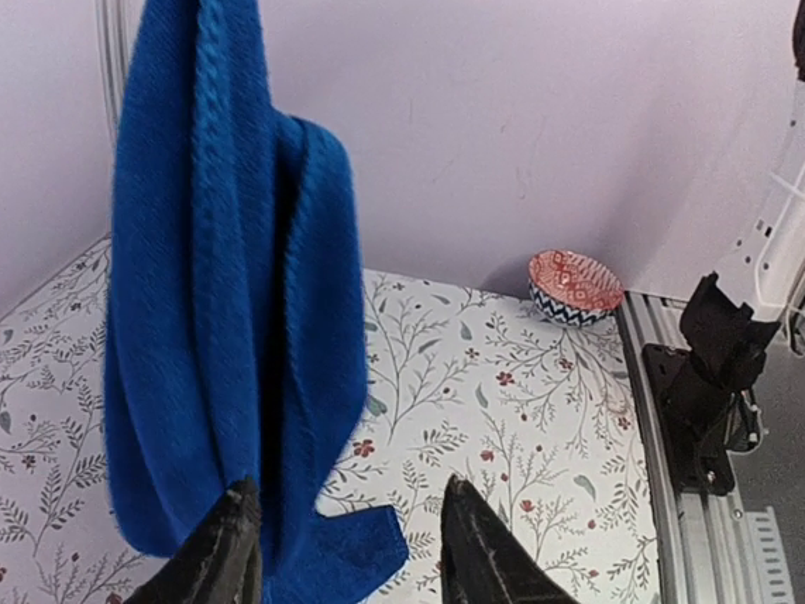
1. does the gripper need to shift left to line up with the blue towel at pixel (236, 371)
yes
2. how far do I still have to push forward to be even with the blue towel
0.032 m more.
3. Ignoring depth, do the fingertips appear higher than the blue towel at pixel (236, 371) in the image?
No.
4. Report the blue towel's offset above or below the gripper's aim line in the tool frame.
Roughly 0.010 m up.
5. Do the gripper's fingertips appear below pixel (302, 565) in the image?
No.
